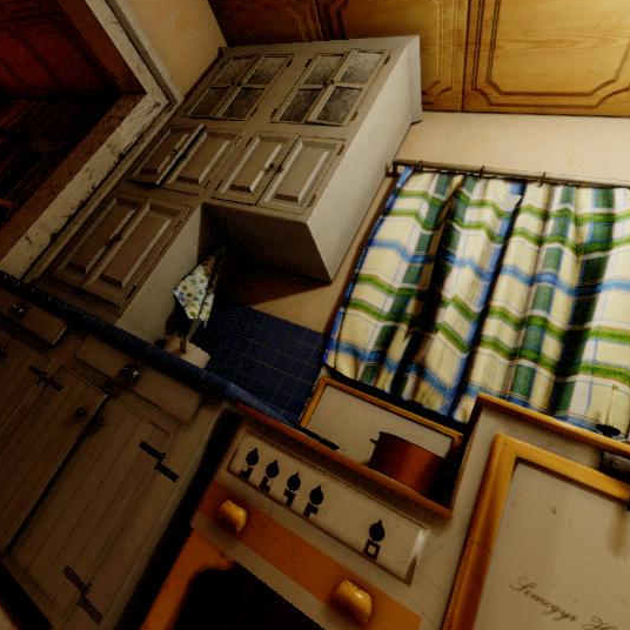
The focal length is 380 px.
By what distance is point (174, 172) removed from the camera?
199 cm

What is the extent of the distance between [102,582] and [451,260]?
1.69 m

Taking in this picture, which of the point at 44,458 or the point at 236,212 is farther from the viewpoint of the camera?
the point at 236,212

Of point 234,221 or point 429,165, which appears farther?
point 429,165

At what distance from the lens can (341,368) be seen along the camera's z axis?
5.62 ft

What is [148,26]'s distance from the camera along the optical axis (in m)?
2.03

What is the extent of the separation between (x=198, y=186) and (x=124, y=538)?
1.55 meters

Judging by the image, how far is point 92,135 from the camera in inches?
82.4

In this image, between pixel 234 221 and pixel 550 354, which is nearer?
pixel 550 354

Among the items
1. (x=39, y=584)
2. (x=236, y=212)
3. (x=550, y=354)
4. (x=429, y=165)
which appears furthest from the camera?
(x=429, y=165)

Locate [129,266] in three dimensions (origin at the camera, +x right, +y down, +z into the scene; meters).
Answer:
(-0.88, -0.24, 1.73)

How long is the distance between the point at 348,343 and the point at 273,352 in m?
0.39

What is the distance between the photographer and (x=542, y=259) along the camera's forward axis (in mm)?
1697

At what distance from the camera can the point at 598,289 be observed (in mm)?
1545

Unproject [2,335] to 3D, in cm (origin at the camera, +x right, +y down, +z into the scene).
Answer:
(-133, 8, 153)

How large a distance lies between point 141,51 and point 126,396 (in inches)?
78.4

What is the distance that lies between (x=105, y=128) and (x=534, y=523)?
2.61m

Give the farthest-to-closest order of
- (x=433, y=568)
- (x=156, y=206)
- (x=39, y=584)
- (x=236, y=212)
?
(x=156, y=206), (x=236, y=212), (x=39, y=584), (x=433, y=568)

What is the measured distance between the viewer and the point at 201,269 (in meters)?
1.91

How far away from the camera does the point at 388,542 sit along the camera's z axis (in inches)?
35.2

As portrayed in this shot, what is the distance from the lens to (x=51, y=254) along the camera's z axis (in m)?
1.92

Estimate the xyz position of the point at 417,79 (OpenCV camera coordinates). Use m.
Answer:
(0.59, -1.37, 2.14)

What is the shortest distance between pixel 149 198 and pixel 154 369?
1.10 metres
